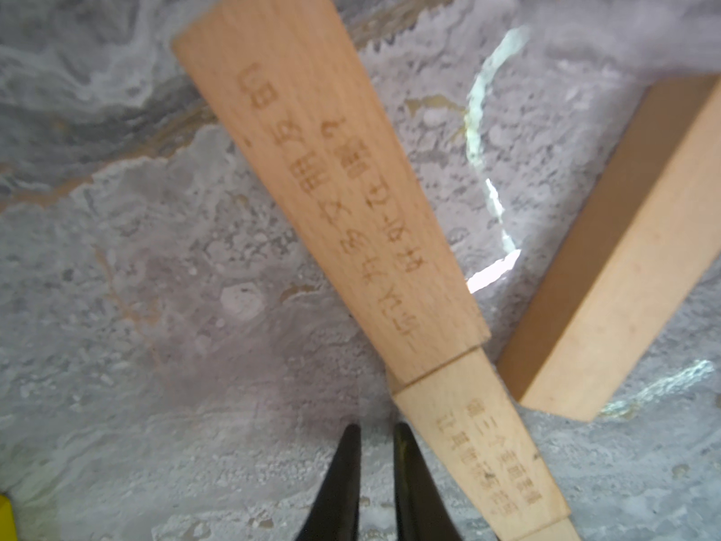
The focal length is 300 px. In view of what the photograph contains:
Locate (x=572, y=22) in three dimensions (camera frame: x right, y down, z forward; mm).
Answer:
(43, -47, 58)

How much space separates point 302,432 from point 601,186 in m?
0.104

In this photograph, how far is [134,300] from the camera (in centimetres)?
7.8

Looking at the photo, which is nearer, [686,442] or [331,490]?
[331,490]

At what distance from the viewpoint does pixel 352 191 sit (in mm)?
55

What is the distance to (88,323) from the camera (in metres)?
0.080

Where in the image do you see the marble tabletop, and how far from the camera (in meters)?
(136, 328), 0.081 meters

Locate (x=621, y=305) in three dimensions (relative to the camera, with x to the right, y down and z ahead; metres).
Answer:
(0.060, 0.008, 0.067)

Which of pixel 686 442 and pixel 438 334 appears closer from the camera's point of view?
pixel 438 334

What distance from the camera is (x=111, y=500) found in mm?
105

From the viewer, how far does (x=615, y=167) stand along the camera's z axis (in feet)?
0.217

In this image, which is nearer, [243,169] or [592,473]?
[243,169]

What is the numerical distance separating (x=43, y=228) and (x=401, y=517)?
4.21 inches

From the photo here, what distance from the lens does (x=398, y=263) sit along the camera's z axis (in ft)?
0.198

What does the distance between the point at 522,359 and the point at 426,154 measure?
5.6 centimetres

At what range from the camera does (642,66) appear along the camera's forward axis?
0.199 feet

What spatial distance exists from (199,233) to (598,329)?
0.096m

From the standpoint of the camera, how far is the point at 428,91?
62 mm
